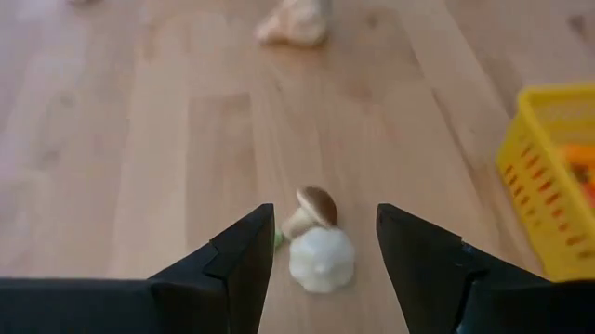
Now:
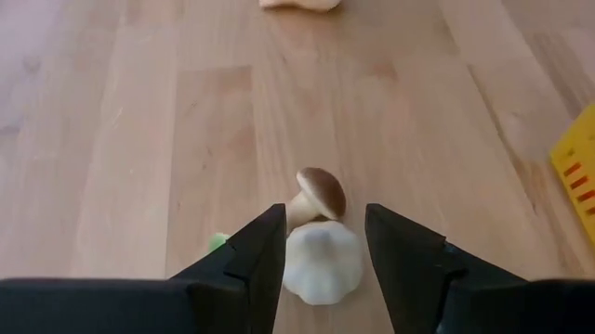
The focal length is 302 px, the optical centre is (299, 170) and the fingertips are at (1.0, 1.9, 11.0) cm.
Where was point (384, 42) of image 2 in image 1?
[362, 70]
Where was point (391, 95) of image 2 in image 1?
[368, 115]
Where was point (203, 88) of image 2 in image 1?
[210, 113]
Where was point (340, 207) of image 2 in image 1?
[333, 217]
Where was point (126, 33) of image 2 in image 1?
[144, 67]
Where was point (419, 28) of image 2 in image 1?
[391, 57]
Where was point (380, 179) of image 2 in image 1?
[359, 186]
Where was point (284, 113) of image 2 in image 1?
[278, 133]
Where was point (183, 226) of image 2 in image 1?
[199, 227]
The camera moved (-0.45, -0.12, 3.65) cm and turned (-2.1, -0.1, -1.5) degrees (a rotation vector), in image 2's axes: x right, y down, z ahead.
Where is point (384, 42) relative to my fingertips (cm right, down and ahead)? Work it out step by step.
Same point in image 1: (362, 70)
Lens distortion: small
Corrected for the turn = (362, 70) rotated by (2.1, 0.1, 1.5) degrees = (366, 59)
Shift in x = 366 - 384 = -18 px
Pixels from centre = 366 - 299 = 67 px
Depth = (focal length · move right - pixels from centre · move ahead) / shift = (302 · (-0.45) - 67 · 3.65) / (-18) = (-135.9 - 244.55) / (-18) = -380.45 / (-18) = 21.1 cm
Right of the camera = (x - centre x) · depth / focal length = (384 - 299) · 21.1 / 302 = 5.9 cm
Down from the camera = (y - centre y) · depth / focal length = (42 - 170) · 21.1 / 302 = -8.9 cm
Offset = (right, down, depth) - fingertips = (5.9, -8.9, 21.1) - (1.0, 1.9, 11.0) = (4.9, -10.8, 10.1) cm
Between the fingers? no
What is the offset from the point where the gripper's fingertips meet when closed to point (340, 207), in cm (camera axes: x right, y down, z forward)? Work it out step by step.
Same point in image 1: (333, 217)
Lens distortion: small
Corrected for the turn = (333, 217) rotated by (2.1, 0.1, 1.5) degrees = (332, 207)
Shift in x = 332 - 340 = -8 px, too small to triangulate
Depth ≈ 13.8 cm
Right of the camera = (x - centre x) · depth / focal length = (340 - 299) · 13.8 / 302 = 1.9 cm
Down from the camera = (y - centre y) · depth / focal length = (207 - 170) · 13.8 / 302 = 1.7 cm
Offset = (right, down, depth) - fingertips = (1.9, 1.7, 13.8) - (1.0, 1.9, 11.0) = (0.9, -0.2, 2.8) cm
Between the fingers? no
